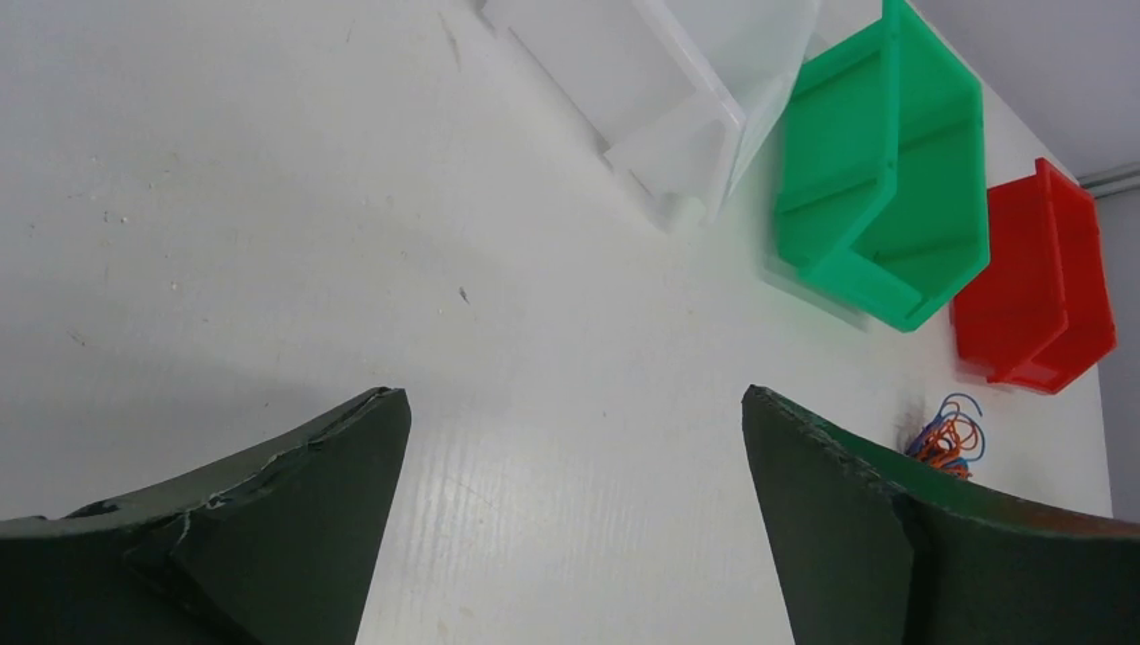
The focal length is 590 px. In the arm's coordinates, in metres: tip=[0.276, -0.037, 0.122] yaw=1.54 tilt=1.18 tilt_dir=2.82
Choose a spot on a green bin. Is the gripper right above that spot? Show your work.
Green bin: at (881, 204)
Going straight down, the gripper lands at: (413, 417)
Gap right in the image ≈ 0.228 m
Gap up in the image ≈ 0.121 m
Image right, in the arm's axes = (cos(yaw), sin(yaw)) = (cos(1.54), sin(1.54)) = (0.031, 1.000)
Image up, in the arm's axes = (-sin(yaw), cos(yaw)) = (-1.000, 0.031)
Move = gap right · image right + gap up · image up = 0.228 · (0.031, 1.000) + 0.121 · (-1.000, 0.031) = (-0.114, 0.232) m
Goal = tip + move = (0.276, -0.037) + (-0.114, 0.232) = (0.162, 0.195) m
Length of the move = √((-0.114)² + 0.232²) = 0.258 m
Lined up (within 0.02 m)? 0.258 ≥ 0.02, so no
